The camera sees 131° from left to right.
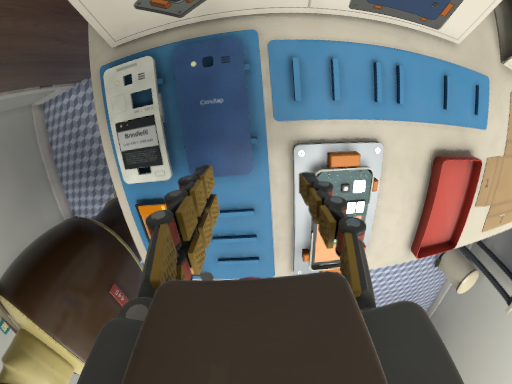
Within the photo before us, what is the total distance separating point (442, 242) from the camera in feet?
0.931

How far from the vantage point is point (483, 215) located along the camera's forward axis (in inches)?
10.46

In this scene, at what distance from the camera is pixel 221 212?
0.254 meters

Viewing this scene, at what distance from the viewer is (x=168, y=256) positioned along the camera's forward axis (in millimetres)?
85

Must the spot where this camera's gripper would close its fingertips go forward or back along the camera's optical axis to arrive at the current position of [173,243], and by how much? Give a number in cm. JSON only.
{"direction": "back", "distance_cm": 6.7}

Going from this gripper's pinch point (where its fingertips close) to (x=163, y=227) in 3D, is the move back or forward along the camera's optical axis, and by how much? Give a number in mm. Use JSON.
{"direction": "back", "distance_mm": 74}

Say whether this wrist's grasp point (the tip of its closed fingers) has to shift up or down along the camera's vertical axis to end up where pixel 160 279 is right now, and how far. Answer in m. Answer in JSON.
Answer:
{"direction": "down", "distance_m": 0.027}

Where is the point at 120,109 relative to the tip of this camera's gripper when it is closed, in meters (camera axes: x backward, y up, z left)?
(-0.028, 0.091, 0.146)

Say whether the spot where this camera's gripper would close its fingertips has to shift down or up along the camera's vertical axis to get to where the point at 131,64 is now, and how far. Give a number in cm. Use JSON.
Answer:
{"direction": "up", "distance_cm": 13.3}

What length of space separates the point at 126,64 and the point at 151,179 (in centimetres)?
13.0

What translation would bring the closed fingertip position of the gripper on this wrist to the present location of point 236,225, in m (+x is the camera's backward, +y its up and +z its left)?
(-0.100, -0.038, 0.025)

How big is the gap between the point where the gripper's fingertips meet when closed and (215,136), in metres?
0.083

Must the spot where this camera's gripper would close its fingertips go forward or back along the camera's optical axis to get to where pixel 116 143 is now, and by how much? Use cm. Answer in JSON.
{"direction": "forward", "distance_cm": 4.4}

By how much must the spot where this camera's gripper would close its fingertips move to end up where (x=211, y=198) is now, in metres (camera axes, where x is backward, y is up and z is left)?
(-0.010, -0.003, 0.037)

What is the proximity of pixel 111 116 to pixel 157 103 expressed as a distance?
60 millimetres

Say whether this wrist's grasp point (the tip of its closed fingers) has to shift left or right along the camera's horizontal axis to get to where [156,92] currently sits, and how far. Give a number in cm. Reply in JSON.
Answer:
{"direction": "left", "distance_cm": 10.0}

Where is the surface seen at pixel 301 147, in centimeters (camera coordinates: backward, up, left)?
(-22.0, 4.5, -4.6)

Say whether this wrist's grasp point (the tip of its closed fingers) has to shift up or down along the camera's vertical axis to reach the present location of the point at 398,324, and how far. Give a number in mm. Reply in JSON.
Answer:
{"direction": "down", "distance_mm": 28}

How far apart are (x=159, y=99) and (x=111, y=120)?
64 mm

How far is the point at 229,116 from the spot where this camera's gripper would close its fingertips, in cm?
8.7
